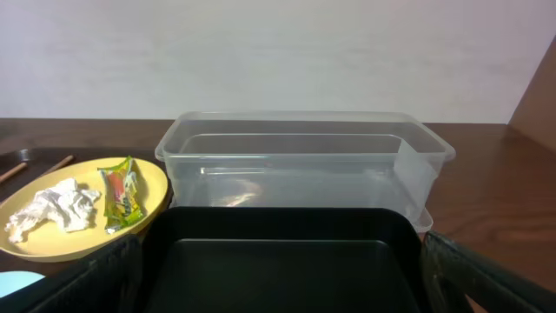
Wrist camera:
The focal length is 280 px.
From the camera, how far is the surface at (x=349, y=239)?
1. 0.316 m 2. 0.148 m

1.

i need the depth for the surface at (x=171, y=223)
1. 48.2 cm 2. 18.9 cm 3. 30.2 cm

3.

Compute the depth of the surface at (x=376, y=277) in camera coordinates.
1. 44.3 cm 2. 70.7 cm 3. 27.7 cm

3.

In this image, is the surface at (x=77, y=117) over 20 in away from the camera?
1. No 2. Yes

2.

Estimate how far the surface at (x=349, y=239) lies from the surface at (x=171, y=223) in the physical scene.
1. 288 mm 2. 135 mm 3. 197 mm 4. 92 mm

3.

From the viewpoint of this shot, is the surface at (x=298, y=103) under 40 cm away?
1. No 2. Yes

1.

